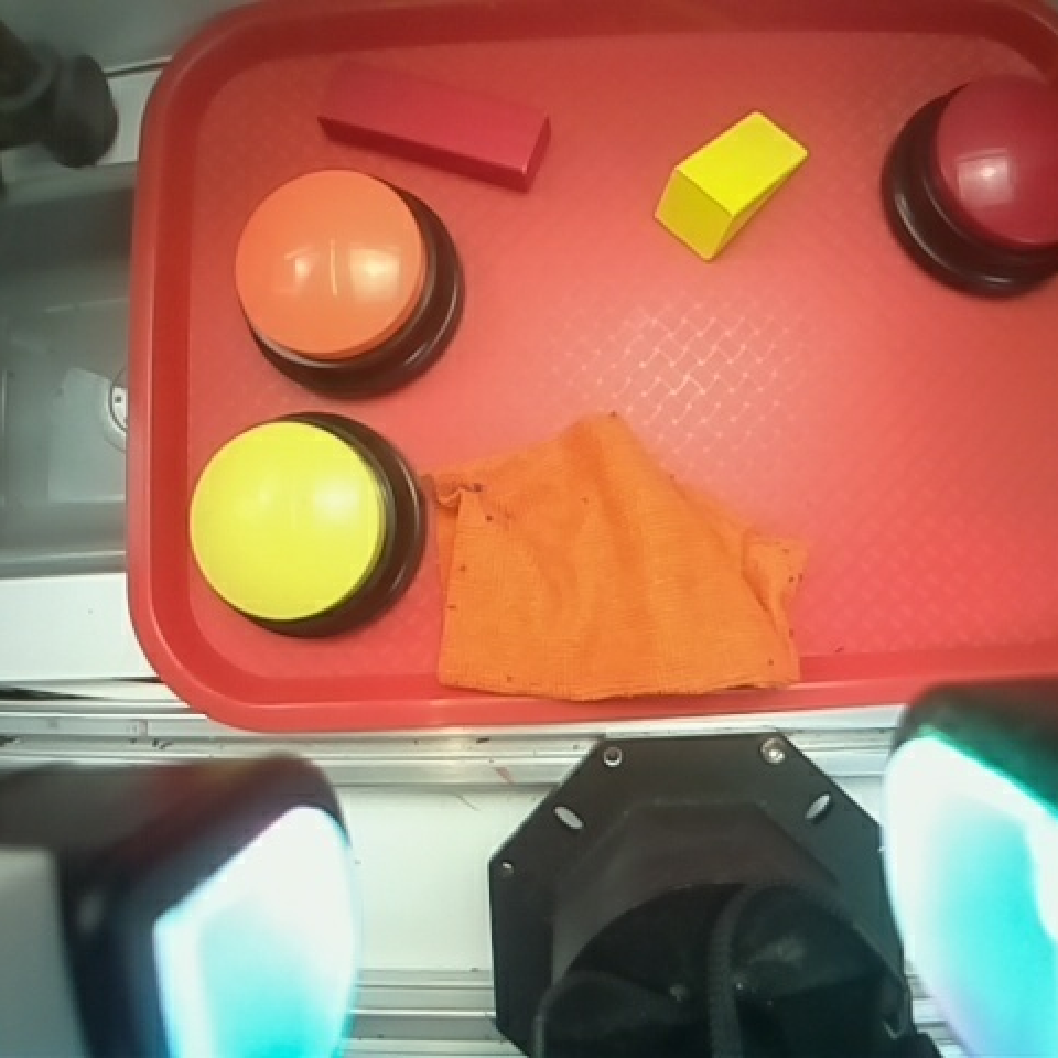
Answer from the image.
(1) width check, the yellow block seen at (715, 192) vs 20 millimetres: is it wider
Solution: Yes.
(2) How long is the yellow block seen at (715, 192) physically? [millimetres] A rough figure will do.
Solution: The longest side of the yellow block seen at (715, 192) is approximately 60 millimetres.
(3) Distance of the yellow block seen at (715, 192) from the lens? [millimetres] A rough figure will do.
Solution: The distance from the camera to the yellow block seen at (715, 192) is 277 millimetres.
